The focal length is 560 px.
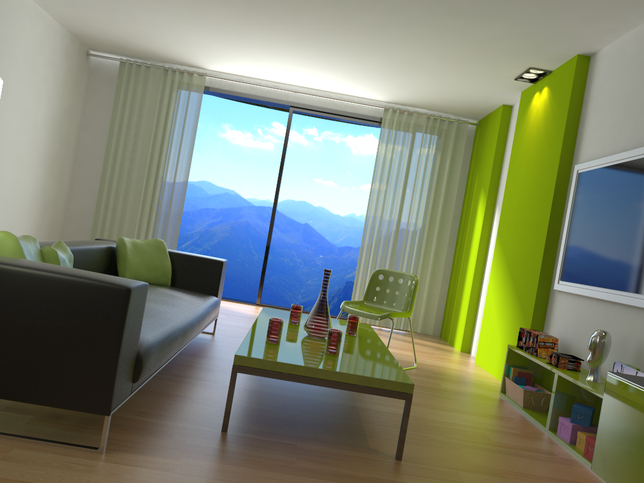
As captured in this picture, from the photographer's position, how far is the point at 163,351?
257 cm

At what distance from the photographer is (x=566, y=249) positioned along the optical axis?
4026mm

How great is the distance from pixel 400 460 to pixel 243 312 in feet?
12.1

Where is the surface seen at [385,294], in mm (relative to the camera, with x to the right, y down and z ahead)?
(548, 451, 4788)

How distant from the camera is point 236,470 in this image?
82.3 inches

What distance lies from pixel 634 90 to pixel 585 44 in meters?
0.68

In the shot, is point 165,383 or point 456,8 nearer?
point 165,383

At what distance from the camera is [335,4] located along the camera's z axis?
4.11 meters

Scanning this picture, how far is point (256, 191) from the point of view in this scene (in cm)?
1277

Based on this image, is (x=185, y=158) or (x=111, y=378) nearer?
(x=111, y=378)

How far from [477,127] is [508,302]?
2.67 metres

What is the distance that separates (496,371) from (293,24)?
339cm

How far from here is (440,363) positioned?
16.5 ft

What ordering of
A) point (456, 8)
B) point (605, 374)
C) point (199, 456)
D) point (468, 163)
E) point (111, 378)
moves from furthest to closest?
point (468, 163) > point (456, 8) > point (605, 374) > point (199, 456) > point (111, 378)

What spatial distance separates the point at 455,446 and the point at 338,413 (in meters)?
0.63

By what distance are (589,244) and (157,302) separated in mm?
2822

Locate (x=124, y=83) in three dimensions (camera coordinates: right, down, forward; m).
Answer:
(-2.29, -1.83, 6.47)

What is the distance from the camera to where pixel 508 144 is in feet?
18.9

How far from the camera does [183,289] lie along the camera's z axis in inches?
164

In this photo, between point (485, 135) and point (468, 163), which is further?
point (468, 163)

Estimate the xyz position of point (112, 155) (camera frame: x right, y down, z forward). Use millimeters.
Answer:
(-2428, -997, 6476)

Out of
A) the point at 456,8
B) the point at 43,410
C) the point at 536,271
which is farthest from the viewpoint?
the point at 536,271

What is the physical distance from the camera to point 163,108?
6478mm
